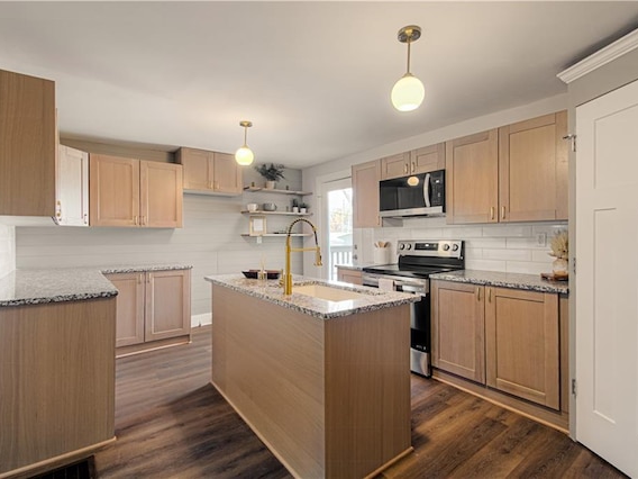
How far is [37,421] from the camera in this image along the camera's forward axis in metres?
1.93

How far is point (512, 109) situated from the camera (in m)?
2.99

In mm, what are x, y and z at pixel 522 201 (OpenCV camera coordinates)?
(1610, -298, 2692)

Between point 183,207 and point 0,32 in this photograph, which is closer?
point 0,32

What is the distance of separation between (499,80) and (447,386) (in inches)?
95.6

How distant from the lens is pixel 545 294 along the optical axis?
90.1 inches

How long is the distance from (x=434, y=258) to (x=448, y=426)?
1758 millimetres

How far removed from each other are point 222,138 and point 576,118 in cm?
331

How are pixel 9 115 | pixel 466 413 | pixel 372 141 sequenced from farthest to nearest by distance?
pixel 372 141 > pixel 466 413 > pixel 9 115

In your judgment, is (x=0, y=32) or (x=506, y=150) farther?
(x=506, y=150)

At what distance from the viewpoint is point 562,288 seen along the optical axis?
2199 millimetres

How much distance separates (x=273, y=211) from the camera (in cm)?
511

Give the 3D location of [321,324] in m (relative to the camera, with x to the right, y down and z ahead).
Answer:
(0.01, 0.40, 1.64)

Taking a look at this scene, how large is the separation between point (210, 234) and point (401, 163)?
281 cm

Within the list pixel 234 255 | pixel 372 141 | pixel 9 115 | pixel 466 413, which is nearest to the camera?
pixel 9 115

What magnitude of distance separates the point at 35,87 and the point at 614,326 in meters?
3.27

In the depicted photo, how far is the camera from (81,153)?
12.1 ft

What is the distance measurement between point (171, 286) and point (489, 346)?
3.39m

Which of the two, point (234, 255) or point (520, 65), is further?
point (234, 255)

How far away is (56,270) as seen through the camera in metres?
3.55

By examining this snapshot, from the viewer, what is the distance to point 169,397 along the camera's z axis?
280cm

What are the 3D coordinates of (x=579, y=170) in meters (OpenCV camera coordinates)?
(1.55, -0.41, 2.02)

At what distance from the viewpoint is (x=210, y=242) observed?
4920mm
